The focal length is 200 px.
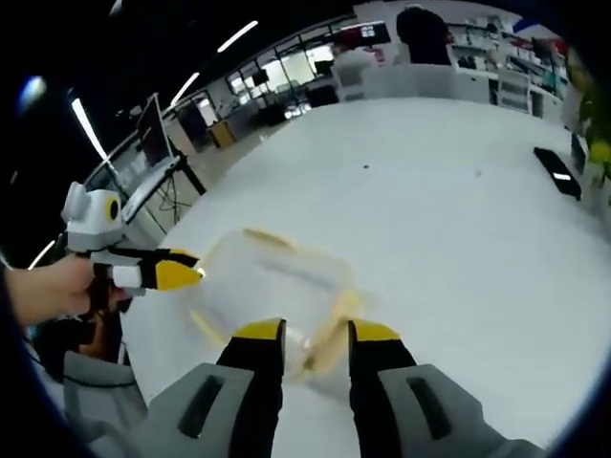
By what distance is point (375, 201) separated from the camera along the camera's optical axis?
0.284 m

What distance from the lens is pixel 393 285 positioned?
189 millimetres

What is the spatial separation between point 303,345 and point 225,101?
231.87 inches

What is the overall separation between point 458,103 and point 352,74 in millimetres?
1708

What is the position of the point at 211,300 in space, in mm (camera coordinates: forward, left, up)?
(266, 140, -106)

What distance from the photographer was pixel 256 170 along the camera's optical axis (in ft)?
1.771

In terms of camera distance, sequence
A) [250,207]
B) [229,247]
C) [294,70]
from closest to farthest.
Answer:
[229,247]
[250,207]
[294,70]

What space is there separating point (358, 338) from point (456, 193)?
0.261 m

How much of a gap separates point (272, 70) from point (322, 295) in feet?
18.363

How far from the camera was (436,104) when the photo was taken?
504mm

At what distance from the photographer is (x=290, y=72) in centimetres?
393.6

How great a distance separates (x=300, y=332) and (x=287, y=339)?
0.66 inches

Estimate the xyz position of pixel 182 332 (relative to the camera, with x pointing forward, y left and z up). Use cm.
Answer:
(24.2, 19.3, -15.8)

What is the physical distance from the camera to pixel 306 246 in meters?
0.272

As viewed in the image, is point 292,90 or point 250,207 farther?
point 292,90

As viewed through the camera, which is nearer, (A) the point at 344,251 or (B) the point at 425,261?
(B) the point at 425,261

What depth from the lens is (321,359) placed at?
0.534 ft

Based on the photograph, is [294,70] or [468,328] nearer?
[468,328]

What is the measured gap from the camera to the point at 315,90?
3.634 metres

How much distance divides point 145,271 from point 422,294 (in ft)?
0.879

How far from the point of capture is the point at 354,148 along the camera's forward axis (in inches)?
16.73

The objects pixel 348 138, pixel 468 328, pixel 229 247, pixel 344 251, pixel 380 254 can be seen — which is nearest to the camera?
pixel 468 328

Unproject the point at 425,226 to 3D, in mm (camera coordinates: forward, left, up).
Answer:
(220, -147, 4)
